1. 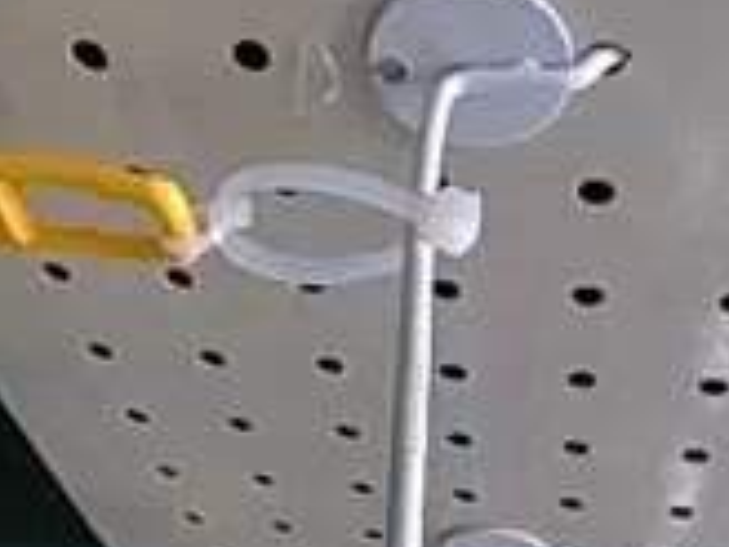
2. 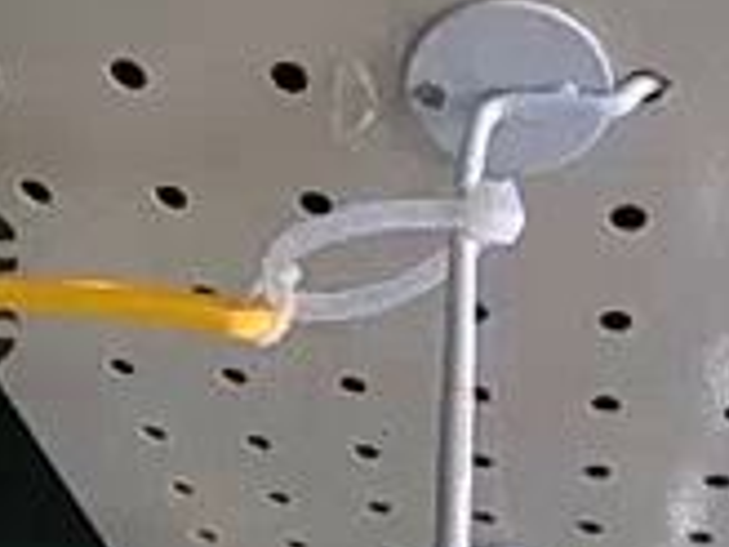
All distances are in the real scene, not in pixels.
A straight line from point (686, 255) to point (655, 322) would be 2.0 centimetres long.
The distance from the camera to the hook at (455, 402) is 11.8 centimetres.
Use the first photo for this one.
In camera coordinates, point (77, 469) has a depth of 29.0 centimetres.
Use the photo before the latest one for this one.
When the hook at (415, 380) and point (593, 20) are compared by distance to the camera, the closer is the hook at (415, 380).
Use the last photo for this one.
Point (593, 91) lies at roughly 15.0 centimetres from the camera.
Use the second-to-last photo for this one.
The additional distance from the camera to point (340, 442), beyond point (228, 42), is 9.1 centimetres.
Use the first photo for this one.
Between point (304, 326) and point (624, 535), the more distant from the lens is point (624, 535).
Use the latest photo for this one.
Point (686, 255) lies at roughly 17.5 centimetres from the camera.
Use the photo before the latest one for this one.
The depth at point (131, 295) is 21.8 centimetres.
